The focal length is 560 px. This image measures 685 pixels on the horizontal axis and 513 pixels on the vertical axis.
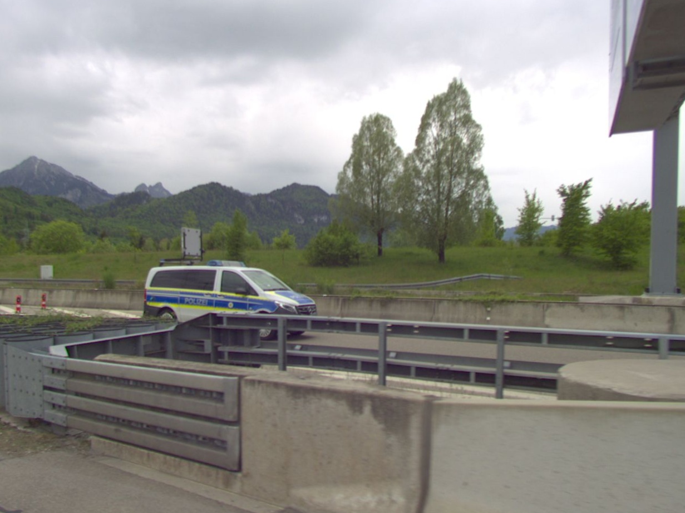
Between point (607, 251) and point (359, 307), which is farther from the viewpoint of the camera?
point (607, 251)

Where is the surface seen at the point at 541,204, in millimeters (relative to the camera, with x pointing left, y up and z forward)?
(-20115, 5057, 58166)

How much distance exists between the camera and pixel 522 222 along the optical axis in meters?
58.1

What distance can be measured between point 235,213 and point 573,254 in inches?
1179

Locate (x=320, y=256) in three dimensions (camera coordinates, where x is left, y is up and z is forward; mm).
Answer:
(2020, -9, 49718)

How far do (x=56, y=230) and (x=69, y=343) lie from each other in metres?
78.4

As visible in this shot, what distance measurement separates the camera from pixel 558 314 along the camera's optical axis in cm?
1805

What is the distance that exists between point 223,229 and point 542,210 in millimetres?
32491

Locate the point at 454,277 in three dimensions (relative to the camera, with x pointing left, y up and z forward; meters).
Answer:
(-8.40, -1.59, 42.53)

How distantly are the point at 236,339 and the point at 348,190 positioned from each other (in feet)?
159

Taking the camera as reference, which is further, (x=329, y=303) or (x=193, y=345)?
(x=329, y=303)

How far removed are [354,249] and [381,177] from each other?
23.3 ft

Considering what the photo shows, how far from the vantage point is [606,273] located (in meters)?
43.8

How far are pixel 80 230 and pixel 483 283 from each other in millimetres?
60581

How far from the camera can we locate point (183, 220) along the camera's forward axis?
73.3 m

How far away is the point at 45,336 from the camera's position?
6.31 metres

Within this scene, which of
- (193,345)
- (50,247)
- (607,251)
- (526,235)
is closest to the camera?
(193,345)

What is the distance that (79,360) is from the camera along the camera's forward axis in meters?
6.28

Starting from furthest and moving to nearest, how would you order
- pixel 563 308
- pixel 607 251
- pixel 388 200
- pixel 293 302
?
pixel 388 200 > pixel 607 251 > pixel 563 308 > pixel 293 302

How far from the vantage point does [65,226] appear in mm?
77189

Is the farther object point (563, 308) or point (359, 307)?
point (359, 307)

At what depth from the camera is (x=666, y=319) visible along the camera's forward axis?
16.9 metres

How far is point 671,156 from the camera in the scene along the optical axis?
17.7 meters
